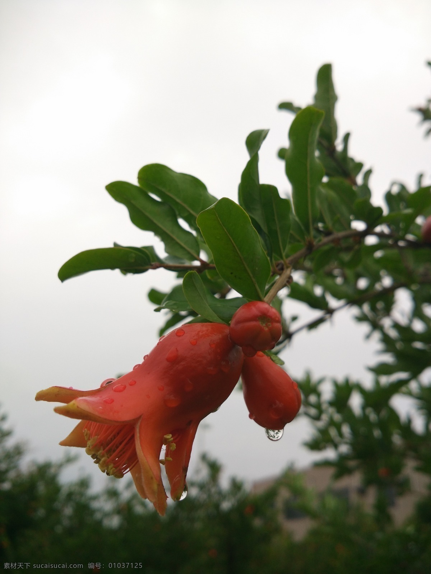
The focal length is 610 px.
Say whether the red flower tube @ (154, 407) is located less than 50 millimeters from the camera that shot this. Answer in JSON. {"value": false}
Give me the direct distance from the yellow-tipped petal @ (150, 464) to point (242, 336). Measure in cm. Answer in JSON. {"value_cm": 3.2}
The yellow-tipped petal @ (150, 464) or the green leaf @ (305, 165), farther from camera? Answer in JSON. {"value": "green leaf"}
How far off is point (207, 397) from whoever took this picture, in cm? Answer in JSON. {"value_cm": 12.9}
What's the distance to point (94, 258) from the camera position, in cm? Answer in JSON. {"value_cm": 15.2}
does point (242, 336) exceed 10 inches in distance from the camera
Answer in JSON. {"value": false}
